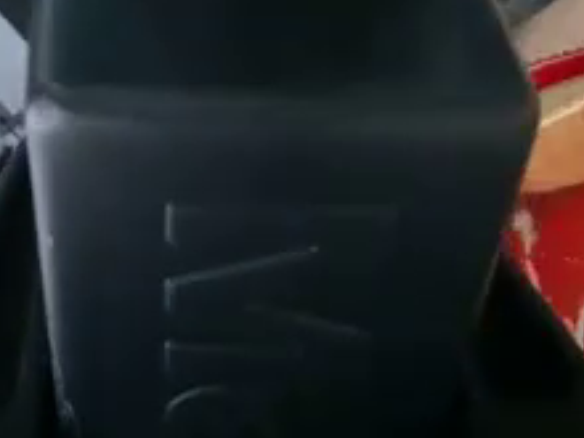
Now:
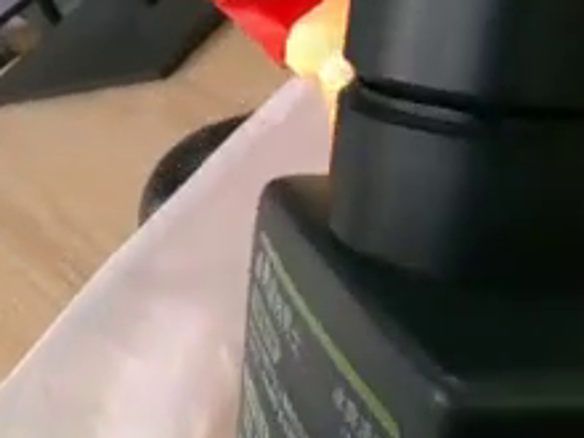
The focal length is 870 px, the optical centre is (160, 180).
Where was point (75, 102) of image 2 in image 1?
hidden
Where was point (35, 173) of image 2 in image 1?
hidden
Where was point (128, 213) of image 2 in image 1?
hidden
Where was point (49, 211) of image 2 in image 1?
hidden
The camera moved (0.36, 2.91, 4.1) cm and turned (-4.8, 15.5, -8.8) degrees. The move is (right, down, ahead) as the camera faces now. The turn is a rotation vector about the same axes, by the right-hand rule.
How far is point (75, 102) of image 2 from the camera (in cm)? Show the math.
Match in image 1: hidden, so can't triangulate
Depth ≈ 62.2 cm
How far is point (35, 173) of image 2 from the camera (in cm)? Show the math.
Match in image 1: hidden, so can't triangulate
Depth ≈ 55.1 cm
